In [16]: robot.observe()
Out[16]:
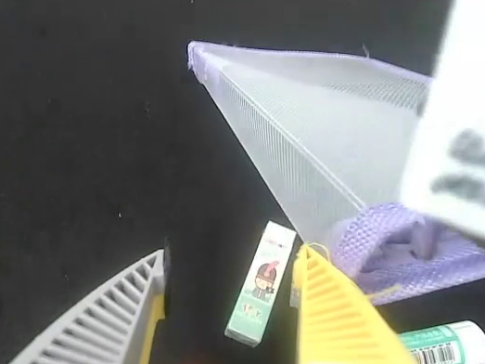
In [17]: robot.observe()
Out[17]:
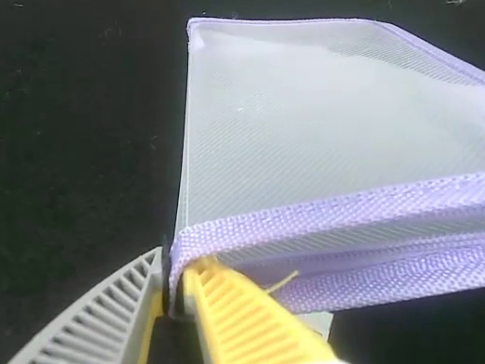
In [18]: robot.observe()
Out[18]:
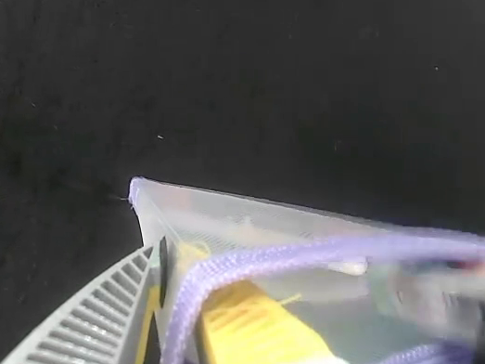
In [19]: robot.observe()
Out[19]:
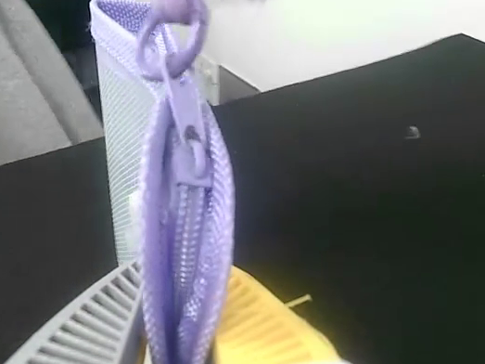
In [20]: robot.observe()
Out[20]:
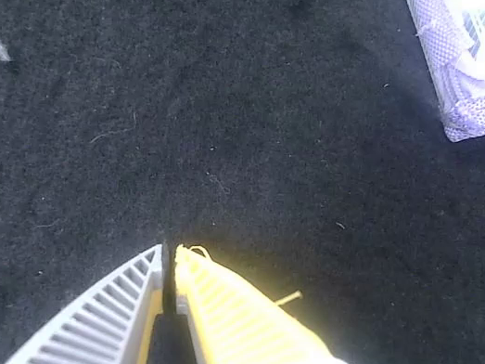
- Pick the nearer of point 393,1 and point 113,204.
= point 113,204
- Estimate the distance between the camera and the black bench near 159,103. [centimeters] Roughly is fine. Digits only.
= 15
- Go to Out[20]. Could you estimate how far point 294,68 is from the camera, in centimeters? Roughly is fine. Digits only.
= 16
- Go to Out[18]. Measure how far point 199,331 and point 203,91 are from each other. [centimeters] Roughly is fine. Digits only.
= 23
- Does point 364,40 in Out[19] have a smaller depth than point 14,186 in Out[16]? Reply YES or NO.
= NO.
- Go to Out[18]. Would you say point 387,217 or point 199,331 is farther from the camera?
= point 387,217
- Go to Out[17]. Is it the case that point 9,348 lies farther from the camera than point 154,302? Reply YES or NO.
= YES.
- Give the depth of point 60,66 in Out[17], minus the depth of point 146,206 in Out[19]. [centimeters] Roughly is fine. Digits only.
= 19
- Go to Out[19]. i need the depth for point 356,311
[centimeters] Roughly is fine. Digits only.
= 30
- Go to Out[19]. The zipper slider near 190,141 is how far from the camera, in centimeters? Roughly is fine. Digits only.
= 10
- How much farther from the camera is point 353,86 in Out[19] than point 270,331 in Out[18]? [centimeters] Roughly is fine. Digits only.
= 45
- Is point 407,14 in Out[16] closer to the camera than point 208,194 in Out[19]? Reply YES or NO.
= NO.
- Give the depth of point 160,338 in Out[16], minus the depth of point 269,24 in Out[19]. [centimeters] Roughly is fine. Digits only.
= -97
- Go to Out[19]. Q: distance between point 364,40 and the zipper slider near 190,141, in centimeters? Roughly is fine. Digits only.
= 88
